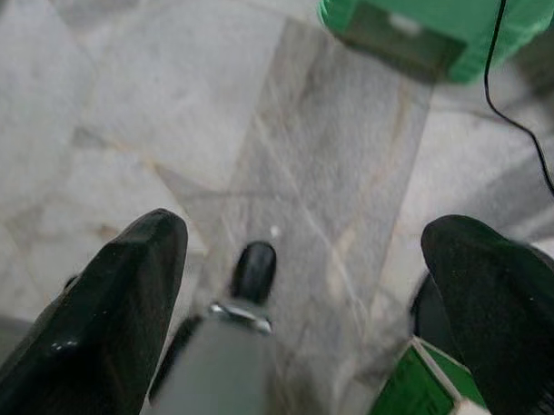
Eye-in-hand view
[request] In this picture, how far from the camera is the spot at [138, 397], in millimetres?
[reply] The depth is 75 mm.
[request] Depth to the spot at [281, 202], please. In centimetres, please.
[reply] Its depth is about 68.5 cm.
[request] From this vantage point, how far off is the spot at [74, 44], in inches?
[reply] Looks like 27.9 in.
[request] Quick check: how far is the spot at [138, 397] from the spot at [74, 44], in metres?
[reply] About 0.814 m, straight-line.
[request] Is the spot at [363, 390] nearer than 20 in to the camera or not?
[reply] no
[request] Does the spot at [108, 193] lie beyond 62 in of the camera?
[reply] no
